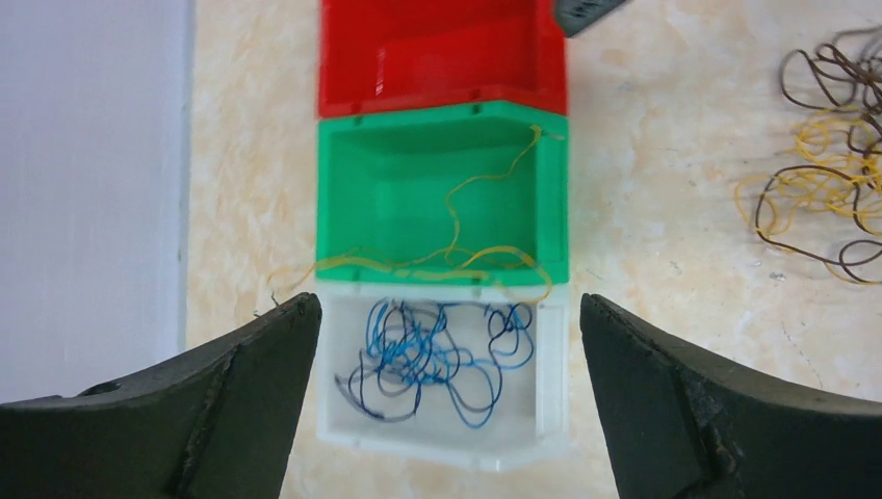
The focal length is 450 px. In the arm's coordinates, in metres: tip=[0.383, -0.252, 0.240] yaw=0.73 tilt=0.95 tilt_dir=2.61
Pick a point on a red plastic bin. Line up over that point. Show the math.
Red plastic bin: pixel (417, 54)
Where the gripper would land: (547, 281)
Error right in the image ≈ -0.121 m
Error up in the image ≈ 0.195 m
Image right, in the arm's axes = (cos(yaw), sin(yaw)) = (cos(0.73), sin(0.73)) = (0.745, 0.667)
Image up, in the arm's axes = (-sin(yaw), cos(yaw)) = (-0.667, 0.745)
Move = error right × image right + error up × image up = -0.121 × (0.745, 0.667) + 0.195 × (-0.667, 0.745) = (-0.220, 0.065) m
New position = tip + move = (0.383, -0.252) + (-0.220, 0.065) = (0.163, -0.187) m
Length of the move = √((-0.220)² + 0.065²) = 0.229 m
Already lined up (within 0.02 m)? 0.229 ≥ 0.02, so no
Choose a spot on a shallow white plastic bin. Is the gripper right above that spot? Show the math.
Shallow white plastic bin: pixel (522, 436)
Where the gripper would land: (547, 281)
Error right in the image ≈ -0.018 m
Error up in the image ≈ -0.111 m
Image right, in the arm's axes = (cos(yaw), sin(yaw)) = (cos(0.73), sin(0.73)) = (0.745, 0.667)
Image up, in the arm's axes = (-sin(yaw), cos(yaw)) = (-0.667, 0.745)
Move = error right × image right + error up × image up = -0.018 × (0.745, 0.667) + (-0.111) × (-0.667, 0.745) = (0.061, -0.095) m
New position = tip + move = (0.383, -0.252) + (0.061, -0.095) = (0.444, -0.347) m
Length of the move = √(0.061² + (-0.095)²) = 0.113 m
Lined up (within 0.02 m)? 0.113 ≥ 0.02, so no
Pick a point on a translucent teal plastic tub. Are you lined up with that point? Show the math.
Translucent teal plastic tub: pixel (396, 156)
Where the gripper would land: (547, 281)
Error right in the image ≈ -0.138 m
Error up in the image ≈ 0.105 m
Image right, in the arm's axes = (cos(yaw), sin(yaw)) = (cos(0.73), sin(0.73)) = (0.745, 0.667)
Image up, in the arm's axes = (-sin(yaw), cos(yaw)) = (-0.667, 0.745)
Move = error right × image right + error up × image up = -0.138 × (0.745, 0.667) + 0.105 × (-0.667, 0.745) = (-0.173, -0.014) m
New position = tip + move = (0.383, -0.252) + (-0.173, -0.014) = (0.210, -0.266) m
Length of the move = √((-0.173)² + (-0.014)²) = 0.174 m
Lined up (within 0.02 m)? 0.174 ≥ 0.02, so no
